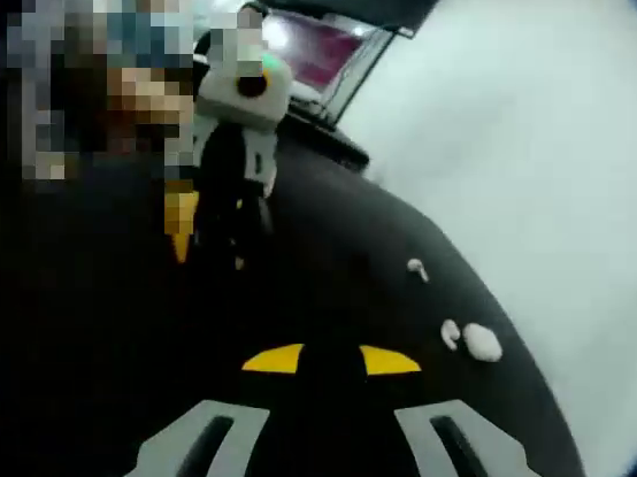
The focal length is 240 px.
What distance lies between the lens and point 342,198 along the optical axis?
0.384 m

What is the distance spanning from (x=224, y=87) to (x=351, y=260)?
19.0 centimetres

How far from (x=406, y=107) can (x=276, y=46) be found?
2.613ft

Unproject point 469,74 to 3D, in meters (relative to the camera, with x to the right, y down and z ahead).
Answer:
(0.606, -0.674, 0.677)

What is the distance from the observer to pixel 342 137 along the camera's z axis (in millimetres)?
1306

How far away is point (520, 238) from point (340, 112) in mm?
2042

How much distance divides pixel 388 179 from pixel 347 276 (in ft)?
2.982

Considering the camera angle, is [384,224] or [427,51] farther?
[427,51]

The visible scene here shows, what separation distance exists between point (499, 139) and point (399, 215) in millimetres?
421

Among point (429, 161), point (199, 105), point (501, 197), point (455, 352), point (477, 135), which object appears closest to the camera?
point (199, 105)

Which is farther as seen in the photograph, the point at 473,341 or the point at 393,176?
the point at 393,176

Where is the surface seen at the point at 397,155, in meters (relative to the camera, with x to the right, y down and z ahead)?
(0.352, -0.375, 1.012)

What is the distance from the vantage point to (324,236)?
0.812ft

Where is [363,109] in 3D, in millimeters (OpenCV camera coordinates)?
(327, -958, 1603)

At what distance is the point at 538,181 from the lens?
1.251ft

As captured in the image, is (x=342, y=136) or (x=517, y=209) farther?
(x=342, y=136)

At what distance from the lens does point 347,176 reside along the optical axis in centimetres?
54.0

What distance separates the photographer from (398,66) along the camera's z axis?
51.97 inches

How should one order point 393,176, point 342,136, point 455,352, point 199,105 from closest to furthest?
1. point 199,105
2. point 455,352
3. point 393,176
4. point 342,136

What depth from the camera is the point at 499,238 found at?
1.523 ft

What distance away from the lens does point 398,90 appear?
121.2 cm

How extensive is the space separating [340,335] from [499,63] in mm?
1030

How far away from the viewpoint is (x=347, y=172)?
0.578 meters
